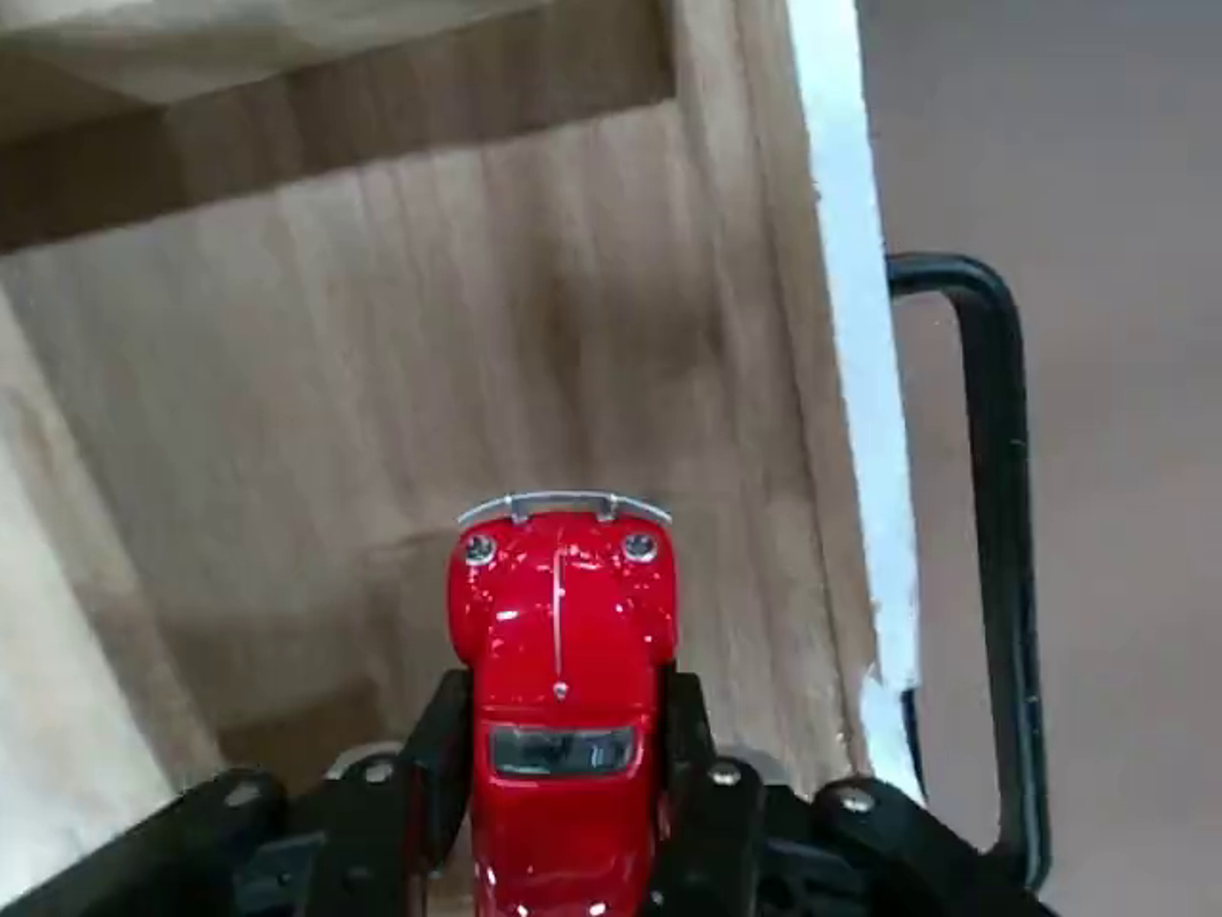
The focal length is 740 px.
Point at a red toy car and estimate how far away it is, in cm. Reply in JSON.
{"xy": [562, 577], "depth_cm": 14.0}
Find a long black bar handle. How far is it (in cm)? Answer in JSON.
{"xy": [990, 329], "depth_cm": 14.4}
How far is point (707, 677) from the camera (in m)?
0.206
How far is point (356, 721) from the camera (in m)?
0.208
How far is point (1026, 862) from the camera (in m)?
0.177
